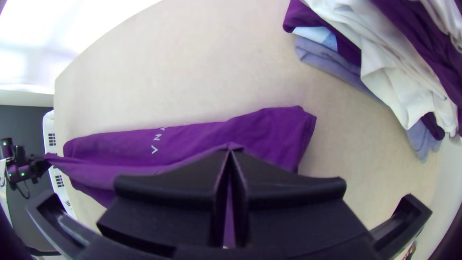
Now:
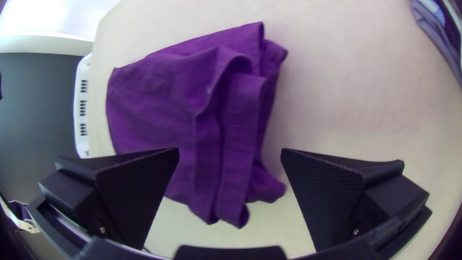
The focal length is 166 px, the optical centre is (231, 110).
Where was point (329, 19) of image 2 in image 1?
[208, 89]
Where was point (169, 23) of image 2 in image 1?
[107, 98]
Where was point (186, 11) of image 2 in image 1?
[117, 88]
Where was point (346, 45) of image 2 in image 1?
[222, 108]
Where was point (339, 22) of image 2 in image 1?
[216, 89]
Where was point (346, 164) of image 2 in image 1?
on the gripper
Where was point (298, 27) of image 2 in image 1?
[186, 101]
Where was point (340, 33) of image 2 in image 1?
[217, 100]
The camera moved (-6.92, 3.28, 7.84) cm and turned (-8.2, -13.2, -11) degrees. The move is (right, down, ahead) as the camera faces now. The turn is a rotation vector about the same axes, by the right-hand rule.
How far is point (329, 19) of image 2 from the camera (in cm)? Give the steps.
In image 1: (208, 89)
Lens distortion: too large to triangulate
Depth ≈ 12.3 cm
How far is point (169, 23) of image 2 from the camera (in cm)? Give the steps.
In image 1: (107, 98)
Lens distortion: too large to triangulate
Depth ≈ 22.3 cm
